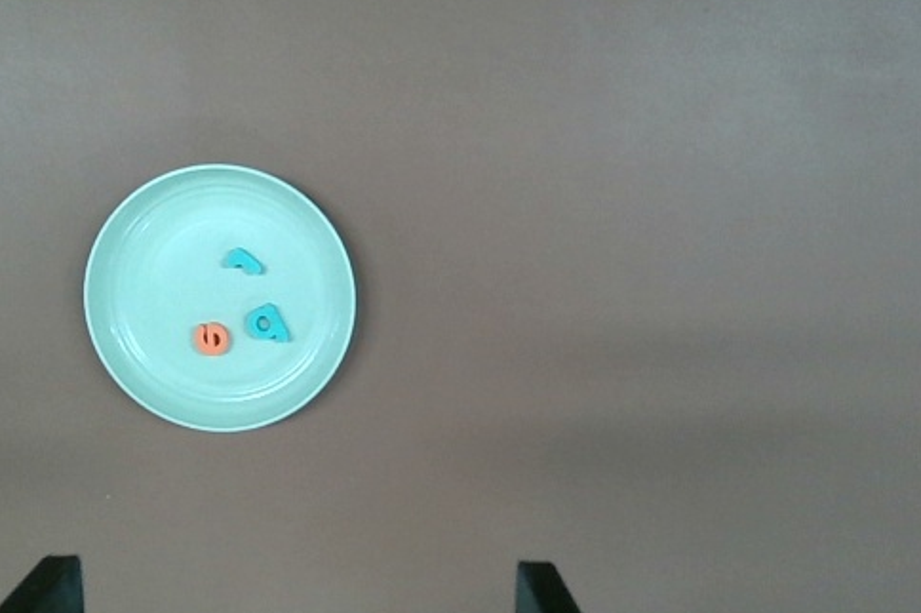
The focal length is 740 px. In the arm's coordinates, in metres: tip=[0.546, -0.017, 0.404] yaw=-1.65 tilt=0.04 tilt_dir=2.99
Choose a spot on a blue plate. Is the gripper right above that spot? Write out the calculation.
Blue plate: pixel (170, 273)
Where the gripper would land: (336, 309)
Error right in the image ≈ -0.126 m
Error up in the image ≈ 0.027 m
Image right, in the arm's axes = (cos(yaw), sin(yaw)) = (cos(-1.65), sin(-1.65)) = (-0.079, -0.997)
Image up, in the arm's axes = (-sin(yaw), cos(yaw)) = (0.997, -0.079)
Move = error right · image right + error up · image up = -0.126 · (-0.079, -0.997) + 0.027 · (0.997, -0.079) = (0.037, 0.123) m
Target = tip + move = (0.546, -0.017) + (0.037, 0.123) = (0.583, 0.106) m
Distance to move = √(0.037² + 0.123²) = 0.128 m
Lined up (within 0.02 m)? 0.128 ≥ 0.02, so no
